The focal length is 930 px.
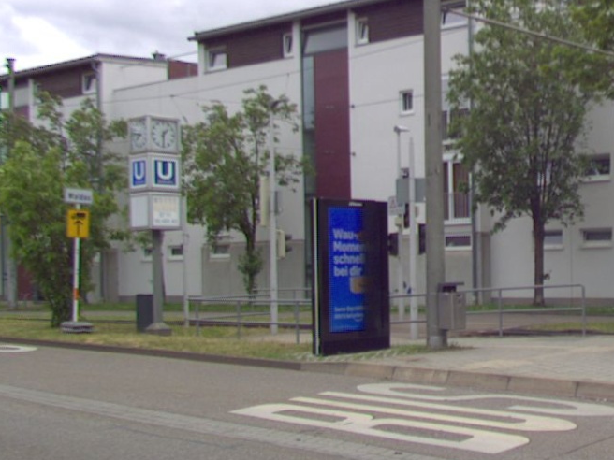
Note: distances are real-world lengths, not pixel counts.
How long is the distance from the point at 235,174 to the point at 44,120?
12279 mm

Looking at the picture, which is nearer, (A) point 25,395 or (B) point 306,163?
(A) point 25,395

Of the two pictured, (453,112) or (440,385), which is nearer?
(440,385)

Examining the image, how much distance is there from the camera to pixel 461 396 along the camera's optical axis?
10522 millimetres

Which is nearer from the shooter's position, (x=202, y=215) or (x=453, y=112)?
(x=453, y=112)

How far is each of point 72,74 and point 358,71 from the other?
17.6 m

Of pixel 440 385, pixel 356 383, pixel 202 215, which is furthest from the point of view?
pixel 202 215

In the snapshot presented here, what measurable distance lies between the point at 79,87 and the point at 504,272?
24366mm

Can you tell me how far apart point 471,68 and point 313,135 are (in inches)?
418

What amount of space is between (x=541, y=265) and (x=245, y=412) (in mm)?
18283

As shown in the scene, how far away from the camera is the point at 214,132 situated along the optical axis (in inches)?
1349

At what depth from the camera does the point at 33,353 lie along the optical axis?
2016cm

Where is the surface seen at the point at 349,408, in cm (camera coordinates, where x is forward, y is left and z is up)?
(1042, -49, -191)

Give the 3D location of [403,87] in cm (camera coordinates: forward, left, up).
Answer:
(3337, -347, 495)

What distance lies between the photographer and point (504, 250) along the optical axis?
30913 mm

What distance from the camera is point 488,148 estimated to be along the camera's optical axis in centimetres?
2644

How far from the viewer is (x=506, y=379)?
1070cm

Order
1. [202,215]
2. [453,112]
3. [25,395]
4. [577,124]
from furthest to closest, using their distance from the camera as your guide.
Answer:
[202,215], [453,112], [577,124], [25,395]

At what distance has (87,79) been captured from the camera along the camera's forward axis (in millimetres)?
46420

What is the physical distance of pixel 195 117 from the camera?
4189cm

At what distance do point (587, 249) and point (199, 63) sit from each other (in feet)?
63.0

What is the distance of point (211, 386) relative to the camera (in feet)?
43.6

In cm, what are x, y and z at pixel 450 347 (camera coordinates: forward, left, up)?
(1432, -220, -177)
